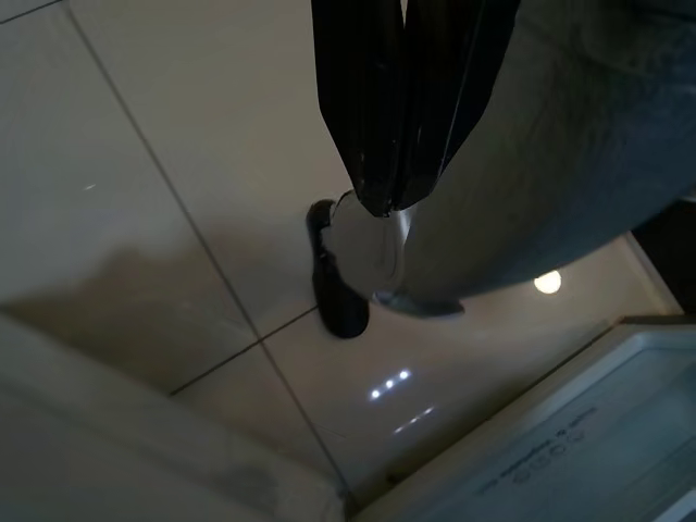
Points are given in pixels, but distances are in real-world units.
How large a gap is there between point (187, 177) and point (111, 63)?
18.2cm

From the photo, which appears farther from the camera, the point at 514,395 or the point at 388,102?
the point at 514,395

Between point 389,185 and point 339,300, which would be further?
point 339,300

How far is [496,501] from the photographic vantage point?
0.489m

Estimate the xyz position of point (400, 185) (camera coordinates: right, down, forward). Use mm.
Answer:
(11, -17, 89)

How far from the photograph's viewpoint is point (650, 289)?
2.207ft

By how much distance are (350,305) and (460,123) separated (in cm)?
51.9

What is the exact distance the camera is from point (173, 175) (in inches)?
22.77

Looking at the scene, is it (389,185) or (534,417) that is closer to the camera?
(389,185)

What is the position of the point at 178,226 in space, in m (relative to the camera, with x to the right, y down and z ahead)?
(-0.226, -0.056, 0.574)

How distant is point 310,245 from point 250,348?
0.533 ft

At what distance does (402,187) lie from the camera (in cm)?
8.9

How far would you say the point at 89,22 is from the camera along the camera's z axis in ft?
1.878

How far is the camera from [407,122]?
0.077 m

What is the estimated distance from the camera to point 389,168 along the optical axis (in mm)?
84

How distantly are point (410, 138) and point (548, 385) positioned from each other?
59.7 centimetres

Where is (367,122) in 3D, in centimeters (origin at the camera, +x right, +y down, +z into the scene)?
(0.3, -2.5, 7.5)

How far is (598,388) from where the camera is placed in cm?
54.5

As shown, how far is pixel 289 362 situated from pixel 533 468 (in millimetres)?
328

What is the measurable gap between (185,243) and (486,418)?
485 millimetres

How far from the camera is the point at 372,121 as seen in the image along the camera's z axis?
0.245ft
